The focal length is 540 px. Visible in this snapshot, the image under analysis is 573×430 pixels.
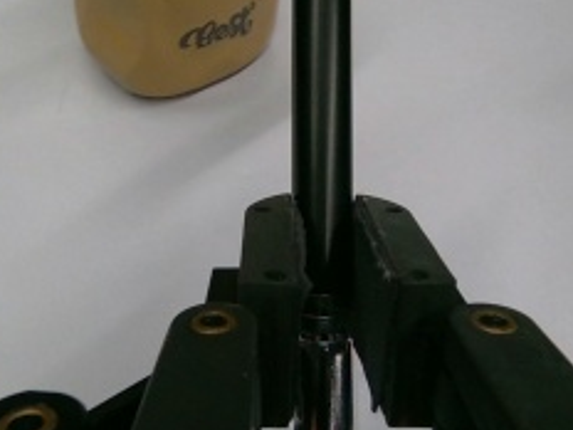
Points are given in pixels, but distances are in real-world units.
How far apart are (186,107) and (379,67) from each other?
9.2 centimetres

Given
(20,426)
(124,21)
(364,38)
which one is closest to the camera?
(20,426)

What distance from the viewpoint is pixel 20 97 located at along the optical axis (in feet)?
0.732

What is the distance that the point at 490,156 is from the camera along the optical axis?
23.3 centimetres

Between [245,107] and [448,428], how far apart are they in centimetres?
18.0

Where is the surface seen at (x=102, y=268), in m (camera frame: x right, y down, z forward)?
(-0.065, 0.019, 0.188)

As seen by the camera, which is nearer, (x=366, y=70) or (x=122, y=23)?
(x=122, y=23)

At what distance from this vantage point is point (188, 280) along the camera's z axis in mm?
189

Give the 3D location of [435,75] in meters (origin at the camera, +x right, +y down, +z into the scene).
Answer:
(0.070, -0.066, 0.255)

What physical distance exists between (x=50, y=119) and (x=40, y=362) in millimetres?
101

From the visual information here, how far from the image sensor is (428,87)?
25.1 centimetres

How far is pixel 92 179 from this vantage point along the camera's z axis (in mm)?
206

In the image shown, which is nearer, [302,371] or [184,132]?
[302,371]

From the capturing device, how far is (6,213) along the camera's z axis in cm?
19.5

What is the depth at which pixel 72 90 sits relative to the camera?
228 millimetres

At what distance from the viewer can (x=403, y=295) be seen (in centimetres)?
7.5

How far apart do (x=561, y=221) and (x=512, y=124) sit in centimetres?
5.1

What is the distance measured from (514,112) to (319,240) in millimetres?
193

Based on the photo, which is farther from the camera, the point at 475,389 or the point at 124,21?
the point at 124,21

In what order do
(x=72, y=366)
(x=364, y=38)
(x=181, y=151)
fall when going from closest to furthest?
(x=72, y=366), (x=181, y=151), (x=364, y=38)

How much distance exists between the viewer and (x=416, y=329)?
0.252ft

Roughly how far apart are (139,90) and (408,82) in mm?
121

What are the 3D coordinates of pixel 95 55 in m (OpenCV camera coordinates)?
(-0.077, -0.064, 0.219)
